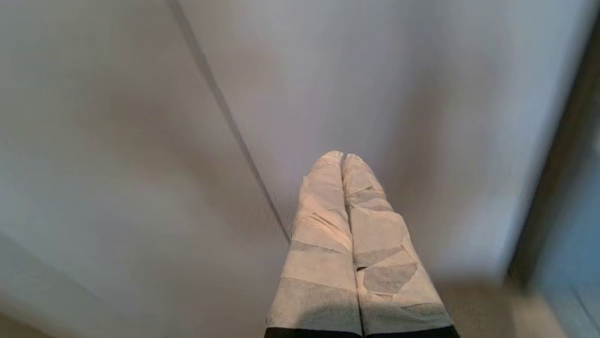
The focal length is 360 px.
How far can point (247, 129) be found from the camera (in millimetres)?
569

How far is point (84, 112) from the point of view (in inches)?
19.97

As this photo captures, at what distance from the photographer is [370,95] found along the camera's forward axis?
554mm

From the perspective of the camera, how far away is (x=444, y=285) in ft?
3.42

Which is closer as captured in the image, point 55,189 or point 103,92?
point 103,92

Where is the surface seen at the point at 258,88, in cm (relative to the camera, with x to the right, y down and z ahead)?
(-6.0, -11.2, 52.0)

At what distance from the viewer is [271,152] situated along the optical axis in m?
0.61

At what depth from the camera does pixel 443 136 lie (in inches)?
24.93

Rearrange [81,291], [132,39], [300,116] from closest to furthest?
[132,39] → [300,116] → [81,291]

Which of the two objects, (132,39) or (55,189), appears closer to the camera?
(132,39)

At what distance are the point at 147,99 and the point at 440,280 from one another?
0.90 metres

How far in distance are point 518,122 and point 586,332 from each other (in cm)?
67.5

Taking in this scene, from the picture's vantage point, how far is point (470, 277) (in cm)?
103.7

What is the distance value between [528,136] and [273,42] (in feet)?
1.63

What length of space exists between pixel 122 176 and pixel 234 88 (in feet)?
0.82

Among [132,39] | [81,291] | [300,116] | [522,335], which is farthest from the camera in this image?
[522,335]

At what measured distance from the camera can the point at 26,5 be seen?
15.96 inches

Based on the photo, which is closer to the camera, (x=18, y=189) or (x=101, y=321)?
(x=18, y=189)

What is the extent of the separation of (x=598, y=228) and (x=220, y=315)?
930 mm

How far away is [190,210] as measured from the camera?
678 millimetres

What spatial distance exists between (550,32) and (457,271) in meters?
0.68

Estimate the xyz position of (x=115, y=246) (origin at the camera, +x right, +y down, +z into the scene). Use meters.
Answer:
(-0.364, 0.152, 0.718)

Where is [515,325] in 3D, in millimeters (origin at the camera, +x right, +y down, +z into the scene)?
(583, 424, 962)
